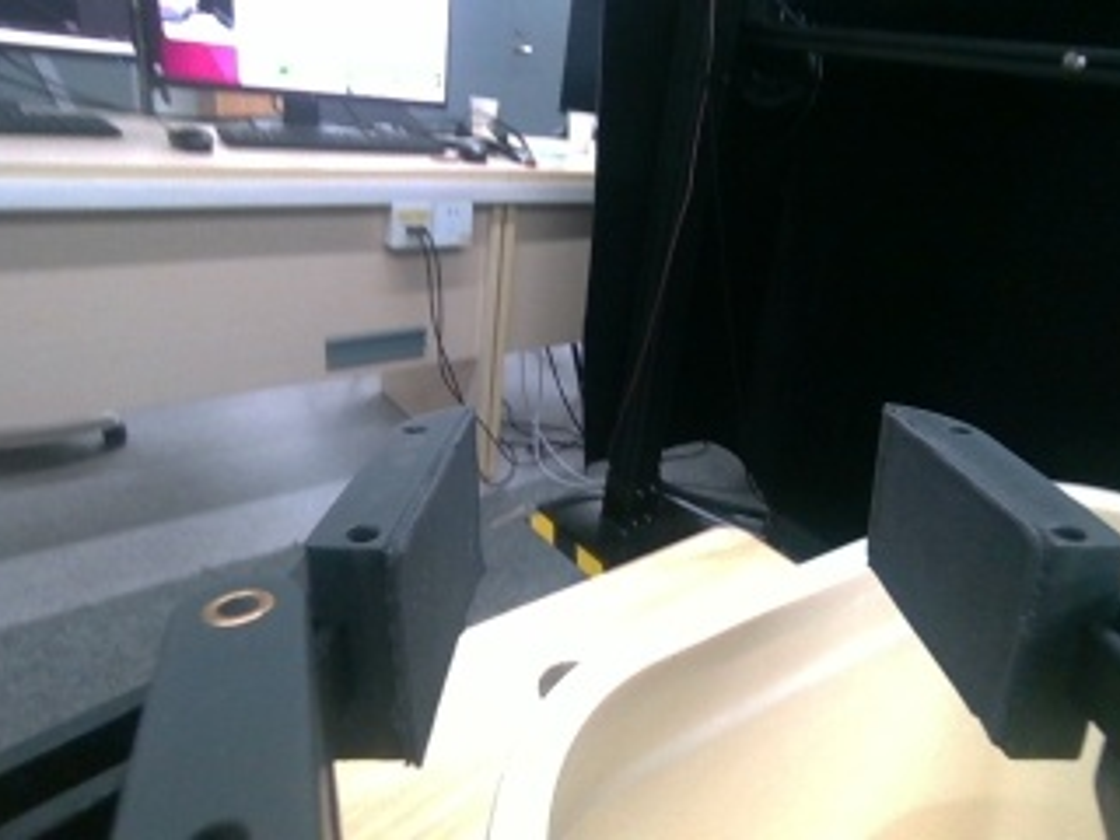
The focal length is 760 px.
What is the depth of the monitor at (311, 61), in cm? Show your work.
Real size ≈ 57.6 cm
Edges: (148, 61), (446, 61)
Size in the image = 446 - 148 = 298 px
Distance = focal length × real size / size in the image = 760 × 57.6 / 298 = 146.9 cm
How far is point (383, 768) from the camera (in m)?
0.426
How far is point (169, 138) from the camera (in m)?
1.290
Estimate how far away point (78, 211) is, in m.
1.111
